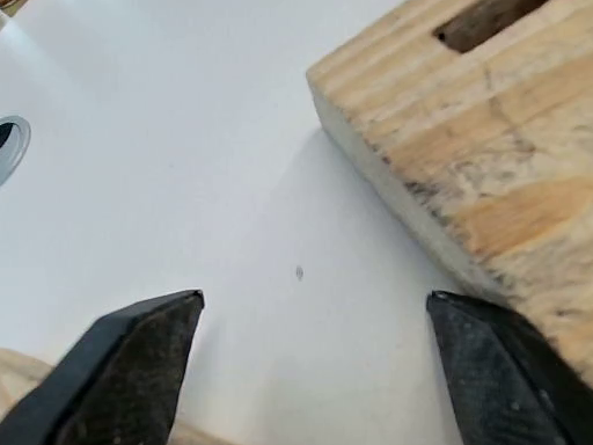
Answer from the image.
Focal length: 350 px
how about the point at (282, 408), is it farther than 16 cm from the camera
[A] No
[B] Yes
A
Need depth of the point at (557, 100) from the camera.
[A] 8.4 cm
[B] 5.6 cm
A
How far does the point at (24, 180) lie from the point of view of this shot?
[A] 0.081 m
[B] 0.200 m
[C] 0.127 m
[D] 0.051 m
B
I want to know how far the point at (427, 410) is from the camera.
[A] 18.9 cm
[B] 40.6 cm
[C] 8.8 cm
C
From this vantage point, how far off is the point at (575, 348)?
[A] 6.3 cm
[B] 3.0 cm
A
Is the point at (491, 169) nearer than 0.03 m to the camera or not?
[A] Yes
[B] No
B
